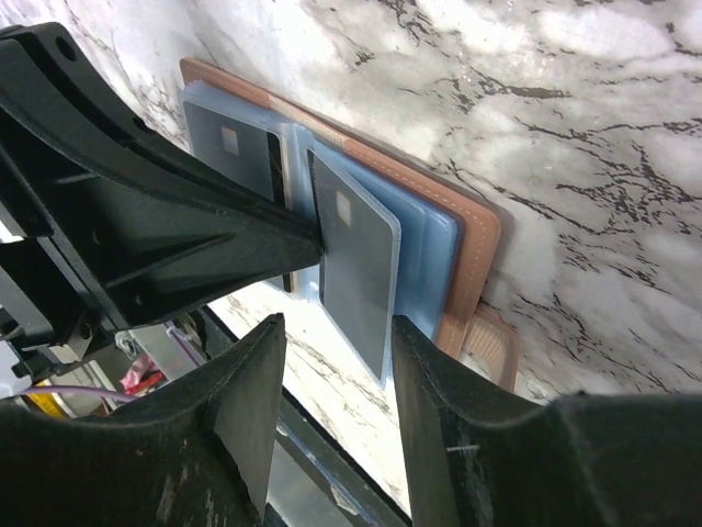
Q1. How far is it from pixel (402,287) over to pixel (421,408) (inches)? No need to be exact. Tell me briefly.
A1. Looks like 3 inches.

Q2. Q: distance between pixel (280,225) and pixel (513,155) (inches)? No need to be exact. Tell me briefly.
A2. Approximately 4 inches.

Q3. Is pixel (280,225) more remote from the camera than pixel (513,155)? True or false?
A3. True.

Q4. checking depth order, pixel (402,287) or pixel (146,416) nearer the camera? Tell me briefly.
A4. Pixel (146,416), I think.

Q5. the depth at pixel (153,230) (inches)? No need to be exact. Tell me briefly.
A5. Somewhere near 6 inches.

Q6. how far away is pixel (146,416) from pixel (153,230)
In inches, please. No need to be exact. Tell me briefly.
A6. About 4 inches, straight-line.

